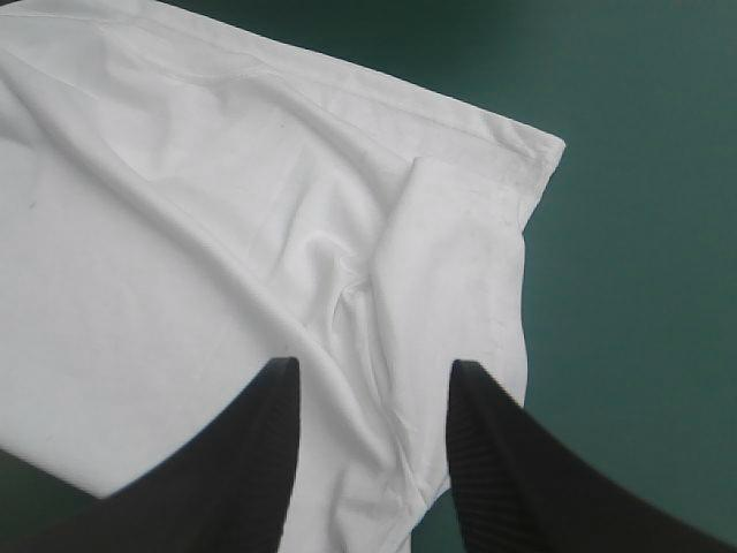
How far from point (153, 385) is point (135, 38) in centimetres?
27.2

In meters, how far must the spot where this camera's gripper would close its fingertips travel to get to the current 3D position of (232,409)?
0.04

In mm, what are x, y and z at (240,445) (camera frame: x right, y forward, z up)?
(-19, 84, -29)

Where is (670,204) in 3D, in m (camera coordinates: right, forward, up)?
(0.199, 0.377, 0.030)

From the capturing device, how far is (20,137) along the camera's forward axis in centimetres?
40.3

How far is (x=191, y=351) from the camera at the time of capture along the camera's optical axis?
13.42 inches

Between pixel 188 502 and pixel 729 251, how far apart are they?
386 millimetres

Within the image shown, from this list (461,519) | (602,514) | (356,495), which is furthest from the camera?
(356,495)

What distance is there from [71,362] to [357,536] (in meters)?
0.19

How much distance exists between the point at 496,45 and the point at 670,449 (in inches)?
11.80

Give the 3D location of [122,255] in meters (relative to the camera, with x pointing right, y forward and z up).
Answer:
(-0.156, 0.366, -0.003)

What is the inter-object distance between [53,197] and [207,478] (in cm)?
36.7

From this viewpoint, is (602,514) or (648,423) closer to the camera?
(602,514)

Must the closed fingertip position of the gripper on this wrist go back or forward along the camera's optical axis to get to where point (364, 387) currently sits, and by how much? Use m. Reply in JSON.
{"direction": "forward", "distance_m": 0.205}

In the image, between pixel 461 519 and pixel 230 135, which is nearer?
pixel 461 519

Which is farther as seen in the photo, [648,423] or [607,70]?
[607,70]

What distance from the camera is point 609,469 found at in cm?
31.1

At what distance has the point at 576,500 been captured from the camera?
0.233 ft

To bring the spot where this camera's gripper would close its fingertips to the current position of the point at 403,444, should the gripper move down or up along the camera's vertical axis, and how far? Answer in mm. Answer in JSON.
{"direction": "down", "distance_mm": 74}

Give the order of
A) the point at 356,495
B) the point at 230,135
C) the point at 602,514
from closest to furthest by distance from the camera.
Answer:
the point at 602,514
the point at 356,495
the point at 230,135

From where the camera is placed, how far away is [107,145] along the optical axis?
0.40 metres

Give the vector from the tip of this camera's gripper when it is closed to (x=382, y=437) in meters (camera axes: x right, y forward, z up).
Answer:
(0.007, 0.192, -0.071)

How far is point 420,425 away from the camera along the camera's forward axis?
0.32 metres

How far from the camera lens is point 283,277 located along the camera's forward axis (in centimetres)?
35.7

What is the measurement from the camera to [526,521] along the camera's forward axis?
69 mm

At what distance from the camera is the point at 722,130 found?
400mm

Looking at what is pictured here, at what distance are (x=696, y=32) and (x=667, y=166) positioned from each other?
0.13 meters
